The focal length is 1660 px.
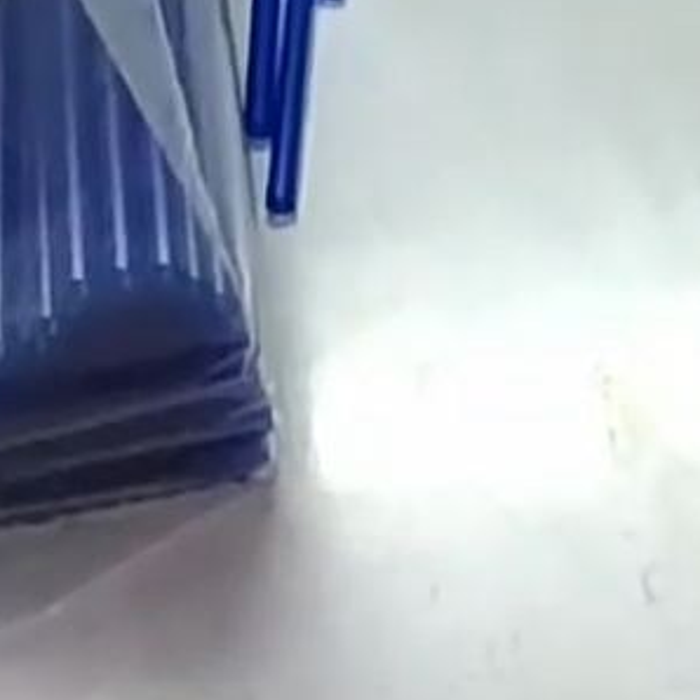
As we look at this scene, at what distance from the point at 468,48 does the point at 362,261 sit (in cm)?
8.1

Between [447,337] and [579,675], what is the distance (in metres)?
0.103

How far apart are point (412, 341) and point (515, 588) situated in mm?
79

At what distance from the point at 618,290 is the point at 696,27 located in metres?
0.101

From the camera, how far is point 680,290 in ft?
1.459

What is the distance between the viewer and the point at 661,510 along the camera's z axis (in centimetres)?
40.8

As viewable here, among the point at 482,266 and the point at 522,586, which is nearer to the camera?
the point at 522,586

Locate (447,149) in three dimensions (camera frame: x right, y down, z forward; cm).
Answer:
(2.8, -5.8, 48.1)

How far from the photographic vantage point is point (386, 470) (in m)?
0.425

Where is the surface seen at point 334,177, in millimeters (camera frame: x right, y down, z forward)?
(-4, -50, 481)

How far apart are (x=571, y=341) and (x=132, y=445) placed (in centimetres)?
11.8

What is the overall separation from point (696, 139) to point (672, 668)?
16.3 centimetres

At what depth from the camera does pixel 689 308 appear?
1.444ft

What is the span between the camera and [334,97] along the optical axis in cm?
49.6

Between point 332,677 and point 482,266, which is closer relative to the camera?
point 332,677

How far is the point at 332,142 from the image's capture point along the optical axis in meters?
0.487

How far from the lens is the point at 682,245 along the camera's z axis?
17.83 inches

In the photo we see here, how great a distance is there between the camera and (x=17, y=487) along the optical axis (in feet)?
1.346

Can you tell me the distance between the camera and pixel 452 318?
1.477 feet

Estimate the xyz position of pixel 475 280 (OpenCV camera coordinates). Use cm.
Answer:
(3.5, -1.9, 45.6)
